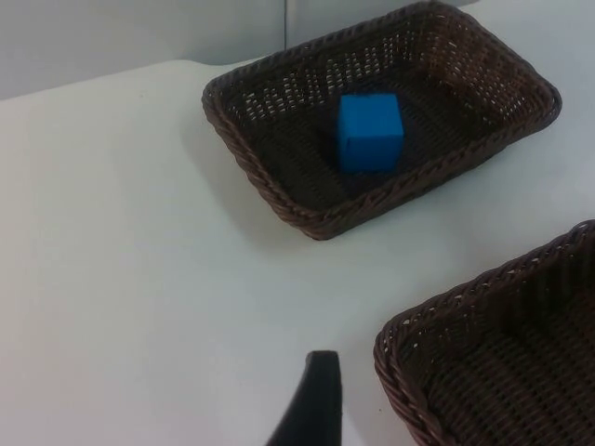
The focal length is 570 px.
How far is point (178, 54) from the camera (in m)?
0.64
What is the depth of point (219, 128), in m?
0.49
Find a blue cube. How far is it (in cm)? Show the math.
Position in the image: (370, 125)
Edges: (370, 95), (370, 171)
Apparent span = 171 - 95 = 76 px
Actual span ≈ 6.8 cm
Distance = focal length · actual span / apparent span = 570 · 6.8 / 76 = 51.0 cm
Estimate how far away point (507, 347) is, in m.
0.44
